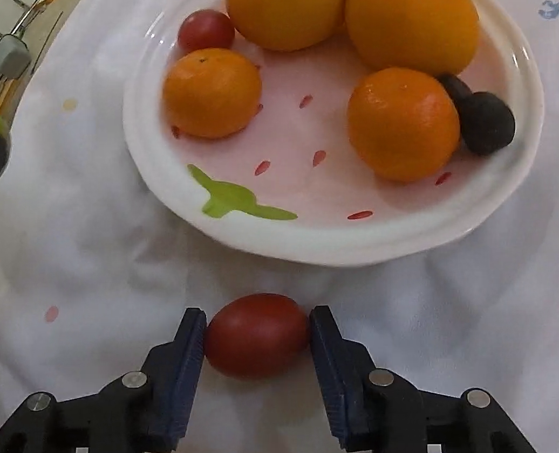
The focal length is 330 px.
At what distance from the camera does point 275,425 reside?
0.370 feet

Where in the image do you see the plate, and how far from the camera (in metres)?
(379, 246), 0.103 metres

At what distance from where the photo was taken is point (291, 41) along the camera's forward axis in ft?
0.460

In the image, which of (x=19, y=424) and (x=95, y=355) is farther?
(x=95, y=355)

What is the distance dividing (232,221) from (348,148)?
0.061m

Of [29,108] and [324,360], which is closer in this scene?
[324,360]

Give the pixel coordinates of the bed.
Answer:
(540, 332)

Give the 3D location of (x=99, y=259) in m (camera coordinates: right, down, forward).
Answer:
(-0.091, 0.016, 0.150)

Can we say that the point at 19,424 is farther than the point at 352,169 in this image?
No

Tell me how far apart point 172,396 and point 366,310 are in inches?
3.07

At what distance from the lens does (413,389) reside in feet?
0.233

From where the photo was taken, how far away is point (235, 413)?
0.385 feet

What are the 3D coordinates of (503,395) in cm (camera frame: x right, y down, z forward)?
(8.5, 6.2, 9.1)

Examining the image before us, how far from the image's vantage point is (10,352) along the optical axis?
0.141 m

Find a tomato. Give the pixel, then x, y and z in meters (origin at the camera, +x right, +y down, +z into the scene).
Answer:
(206, 29), at (-0.035, -0.098, 0.142)

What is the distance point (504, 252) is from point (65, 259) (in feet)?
0.687

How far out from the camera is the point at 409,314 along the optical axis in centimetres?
11.6

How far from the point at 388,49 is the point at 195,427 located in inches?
6.87

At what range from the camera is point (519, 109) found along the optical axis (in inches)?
4.17

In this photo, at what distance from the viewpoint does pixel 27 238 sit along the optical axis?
15.8 centimetres
